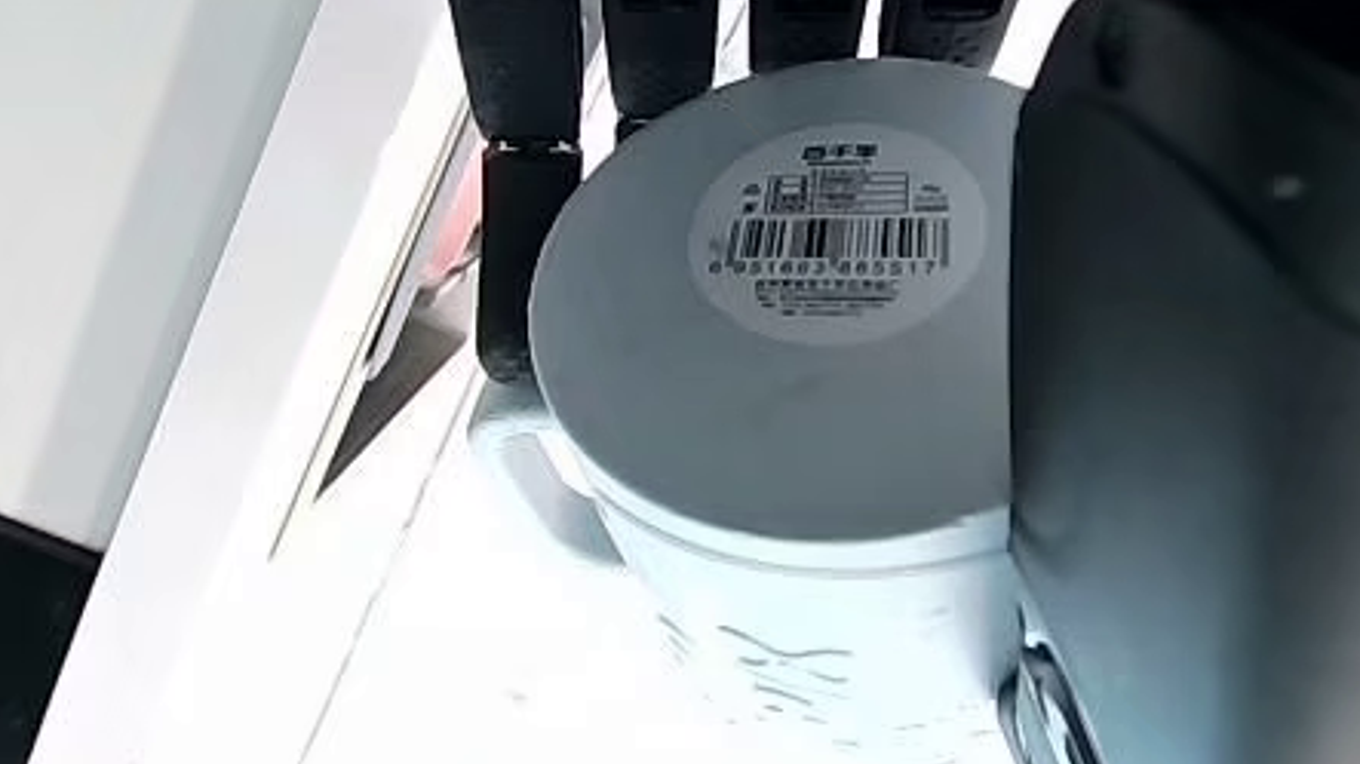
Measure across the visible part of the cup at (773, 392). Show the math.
True span: about 7.1 cm
Opposite edges: (772, 706), (775, 71)
Span in the image = sqrt((775 - 772)^2 + (706 - 71)^2) = 635 px
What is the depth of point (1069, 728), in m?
0.077
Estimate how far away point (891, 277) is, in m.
0.087
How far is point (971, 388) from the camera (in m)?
0.078
